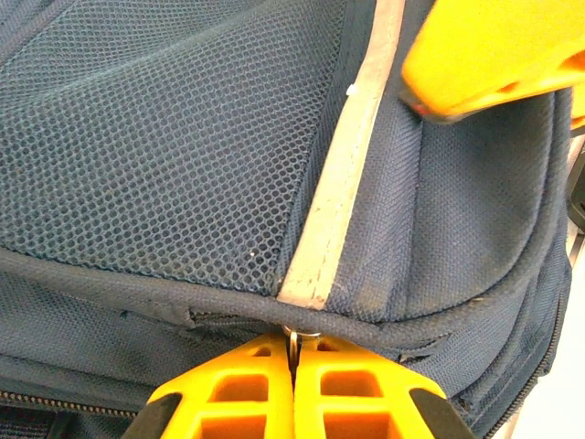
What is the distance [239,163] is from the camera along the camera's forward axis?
0.090m

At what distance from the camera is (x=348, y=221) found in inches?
3.16

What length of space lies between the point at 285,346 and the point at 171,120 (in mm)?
63

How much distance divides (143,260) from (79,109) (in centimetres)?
4.5

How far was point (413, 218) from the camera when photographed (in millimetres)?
90

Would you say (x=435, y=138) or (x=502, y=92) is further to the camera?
(x=435, y=138)

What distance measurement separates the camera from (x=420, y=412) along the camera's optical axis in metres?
0.056

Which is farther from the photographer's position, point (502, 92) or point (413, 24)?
point (413, 24)

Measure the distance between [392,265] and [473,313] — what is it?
0.020 m

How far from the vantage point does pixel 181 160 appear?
0.292 feet

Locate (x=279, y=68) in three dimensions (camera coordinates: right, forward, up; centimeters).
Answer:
(-0.3, 10.2, 4.3)

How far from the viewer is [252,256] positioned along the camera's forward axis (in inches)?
3.10

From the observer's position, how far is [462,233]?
0.088 meters

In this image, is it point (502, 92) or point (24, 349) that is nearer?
point (502, 92)

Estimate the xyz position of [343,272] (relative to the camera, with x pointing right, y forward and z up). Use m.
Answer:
(0.012, 0.077, -0.011)

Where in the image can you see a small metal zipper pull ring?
(300, 335)

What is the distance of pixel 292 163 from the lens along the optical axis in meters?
0.090

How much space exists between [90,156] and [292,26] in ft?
0.225
